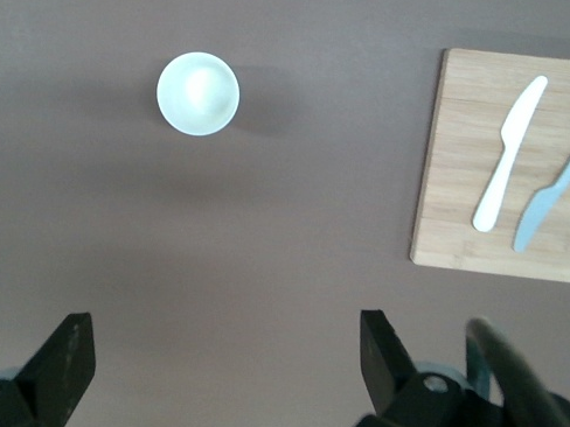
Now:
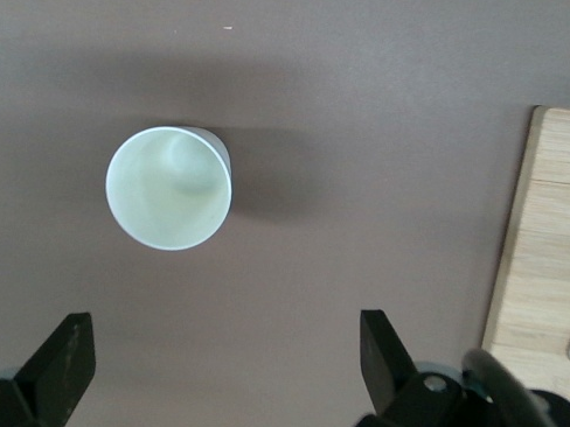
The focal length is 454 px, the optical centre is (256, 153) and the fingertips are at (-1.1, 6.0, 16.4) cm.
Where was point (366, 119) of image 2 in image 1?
[330, 59]
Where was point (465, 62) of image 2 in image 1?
[397, 19]
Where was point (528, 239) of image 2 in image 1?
[442, 140]
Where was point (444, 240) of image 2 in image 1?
[386, 144]
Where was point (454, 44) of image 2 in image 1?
[390, 7]
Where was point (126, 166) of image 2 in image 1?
[169, 80]
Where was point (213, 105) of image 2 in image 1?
[223, 50]
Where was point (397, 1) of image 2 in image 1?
out of view
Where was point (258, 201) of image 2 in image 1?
[254, 118]
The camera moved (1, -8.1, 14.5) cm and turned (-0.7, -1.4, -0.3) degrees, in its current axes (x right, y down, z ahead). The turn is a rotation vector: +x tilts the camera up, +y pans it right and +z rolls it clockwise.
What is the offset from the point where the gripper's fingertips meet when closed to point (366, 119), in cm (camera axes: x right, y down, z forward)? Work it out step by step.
Same point in image 1: (330, 59)
Lens distortion: small
With the camera's turn undone = (330, 59) rotated by (0.7, 1.4, 0.3) degrees = (342, 53)
Disparity in y = 53 - 119 = -66 px
Pixels from centre = 53 - 153 = -100 px
Depth = (focal length · move down - pixels from centre · move ahead) / disparity = (454 · (-8.1) - (-100) · 14.5) / (-66) = (-3677.4 - (-1450)) / (-66) = -2227.4 / (-66) = 33.7 cm
Right of the camera = (x - centre x) · depth / focal length = (366 - 256) · 33.7 / 454 = 8.2 cm
Down from the camera = (y - centre y) · depth / focal length = (119 - 153) · 33.7 / 454 = -2.5 cm
Offset = (right, down, depth) - fingertips = (8.2, -2.5, 33.7) - (-1.1, 6.0, 16.4) = (9.3, -8.5, 17.3) cm
Between the fingers? no
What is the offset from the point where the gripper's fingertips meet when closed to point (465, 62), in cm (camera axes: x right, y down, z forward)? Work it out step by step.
Same point in image 1: (397, 19)
Lens distortion: small
With the camera's turn undone = (397, 19) rotated by (0.7, 1.4, 0.3) degrees = (411, 13)
Disparity in x = 411 - 465 = -54 px
Pixels from centre = 411 - 256 = 155 px
Depth = (focal length · move right - pixels from centre · move ahead) / disparity = (454 · 1 - 155 · 14.5) / (-54) = (454 - 2247.5) / (-54) = -1793.5 / (-54) = 33.2 cm
Right of the camera ≈ 15.5 cm
Down from the camera ≈ -6.8 cm
Offset = (right, down, depth) - fingertips = (15.5, -6.8, 33.2) - (-1.1, 6.0, 16.4) = (16.6, -12.8, 16.8) cm
Between the fingers? no
